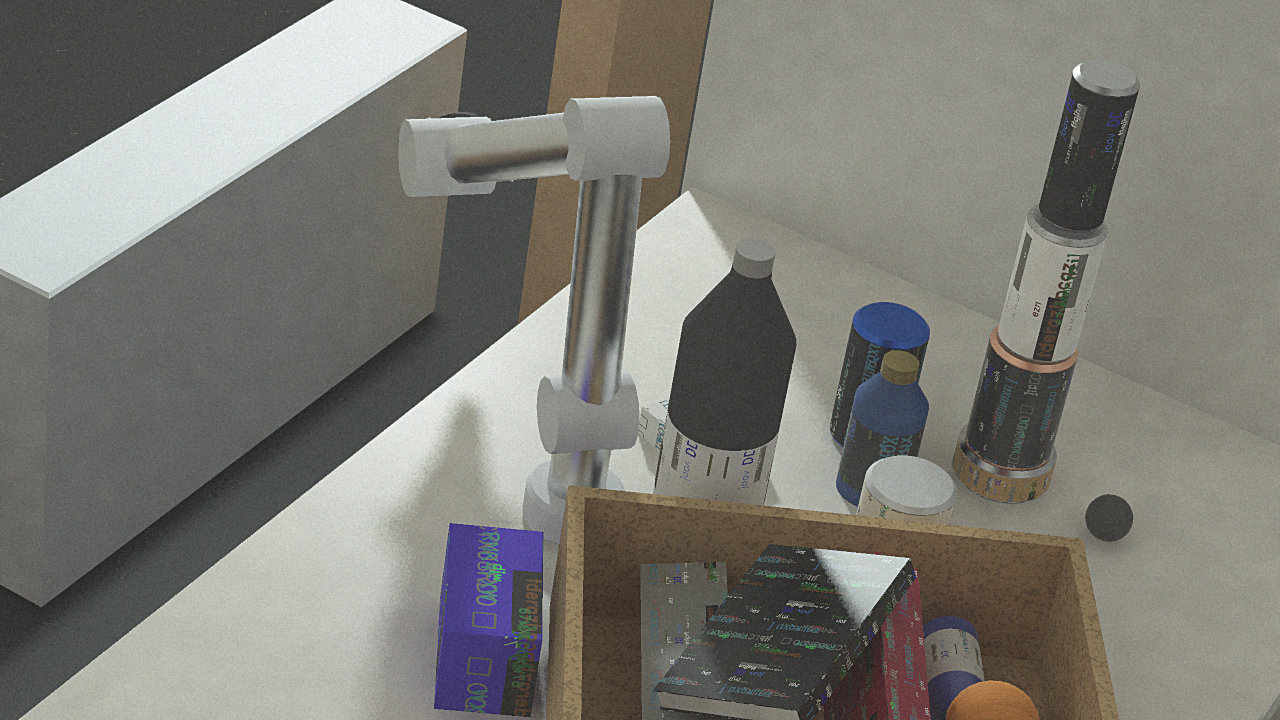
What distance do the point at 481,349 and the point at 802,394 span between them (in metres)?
1.271

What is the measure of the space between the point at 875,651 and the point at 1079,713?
0.166 m

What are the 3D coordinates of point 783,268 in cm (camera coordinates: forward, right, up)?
(276.0, 13.4, 8.5)

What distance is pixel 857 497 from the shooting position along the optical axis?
97.50 inches

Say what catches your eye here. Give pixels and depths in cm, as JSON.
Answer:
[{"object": "can", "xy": [1088, 145], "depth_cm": 231.9}]

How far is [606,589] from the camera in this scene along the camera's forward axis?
2301 millimetres

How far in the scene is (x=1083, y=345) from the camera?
270.0 cm

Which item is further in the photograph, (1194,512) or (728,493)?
(1194,512)

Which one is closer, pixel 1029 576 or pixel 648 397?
pixel 1029 576

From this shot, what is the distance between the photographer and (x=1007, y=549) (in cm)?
228.0

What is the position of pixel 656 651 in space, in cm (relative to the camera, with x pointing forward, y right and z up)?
(218.5, 1.2, -21.5)

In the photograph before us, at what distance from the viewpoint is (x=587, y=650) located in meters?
2.283

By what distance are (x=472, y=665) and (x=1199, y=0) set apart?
0.846 meters

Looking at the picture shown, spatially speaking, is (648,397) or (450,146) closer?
(450,146)

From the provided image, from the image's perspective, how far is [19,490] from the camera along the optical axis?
10.600ft

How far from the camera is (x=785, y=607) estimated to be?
216.8cm

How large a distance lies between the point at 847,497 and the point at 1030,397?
17.5 centimetres

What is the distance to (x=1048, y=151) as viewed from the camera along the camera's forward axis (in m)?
2.627
